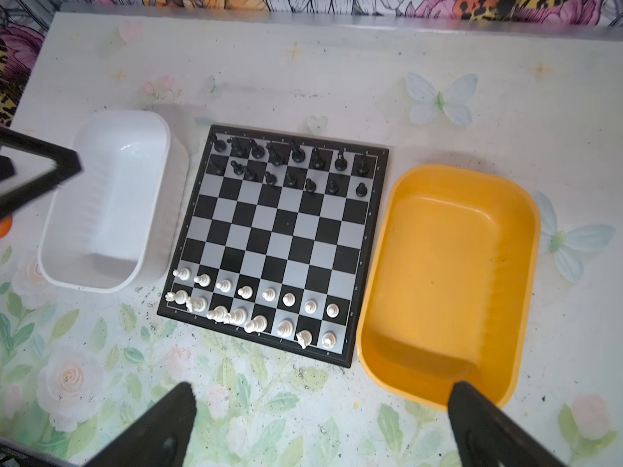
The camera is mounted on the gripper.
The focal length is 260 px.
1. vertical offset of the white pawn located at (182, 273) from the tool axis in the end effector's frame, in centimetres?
It's 11.5 centimetres down in the gripper's frame.
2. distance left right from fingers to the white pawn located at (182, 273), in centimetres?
Looks like 19.7 centimetres to the left.
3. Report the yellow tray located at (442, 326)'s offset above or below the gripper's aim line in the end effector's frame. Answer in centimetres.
Shift 15.0 centimetres down.
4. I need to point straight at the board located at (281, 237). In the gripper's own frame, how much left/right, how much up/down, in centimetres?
Shift 5.4 centimetres to the left and 7.0 centimetres down.
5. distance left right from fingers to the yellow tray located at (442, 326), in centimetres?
Looks like 15.7 centimetres to the right.
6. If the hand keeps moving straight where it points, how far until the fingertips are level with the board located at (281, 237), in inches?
Approximately 10.9 inches.
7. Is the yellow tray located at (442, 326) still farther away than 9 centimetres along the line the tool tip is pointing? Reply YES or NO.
YES
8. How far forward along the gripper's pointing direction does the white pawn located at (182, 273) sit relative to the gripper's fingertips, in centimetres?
Looks like 26.2 centimetres.
